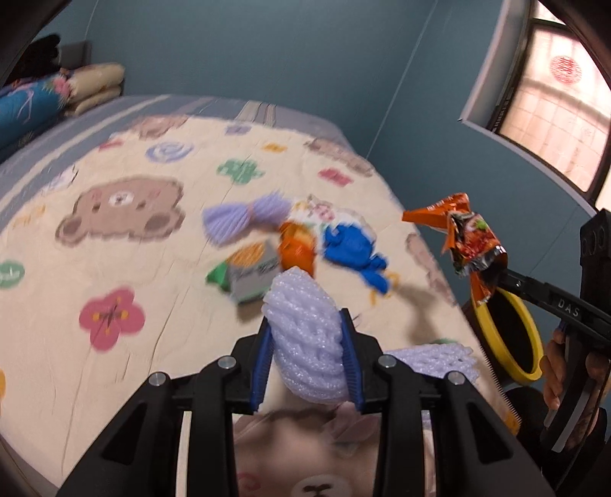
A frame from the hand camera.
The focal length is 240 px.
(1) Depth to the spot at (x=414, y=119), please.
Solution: It's about 43 in away.
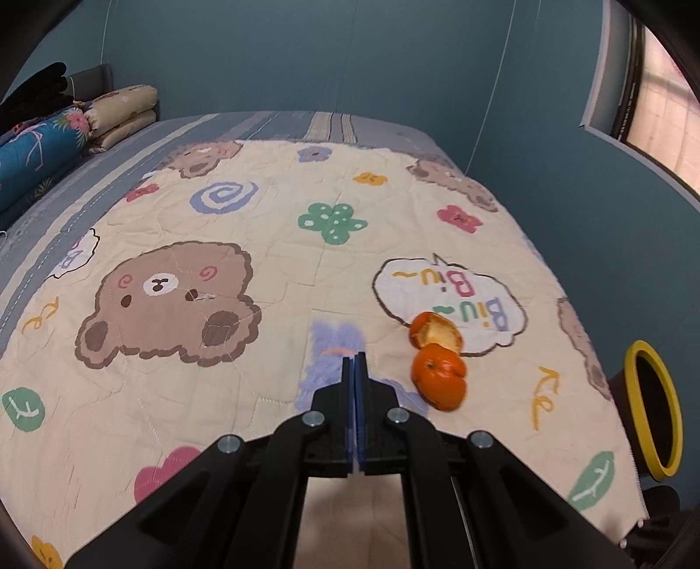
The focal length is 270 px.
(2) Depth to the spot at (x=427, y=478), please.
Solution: It's about 2 in away.
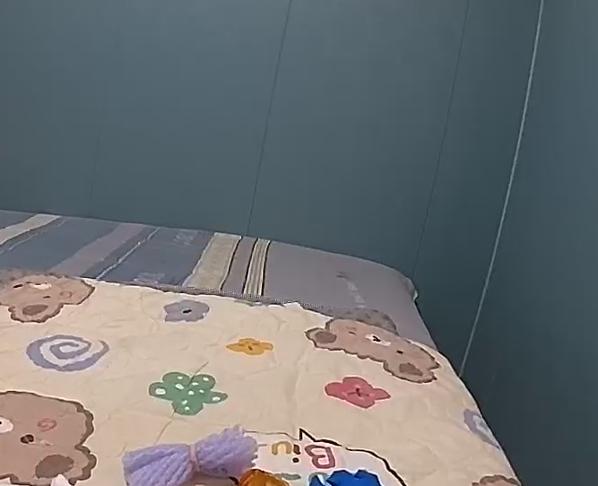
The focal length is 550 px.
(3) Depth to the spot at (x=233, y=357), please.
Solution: It's about 30 in away.
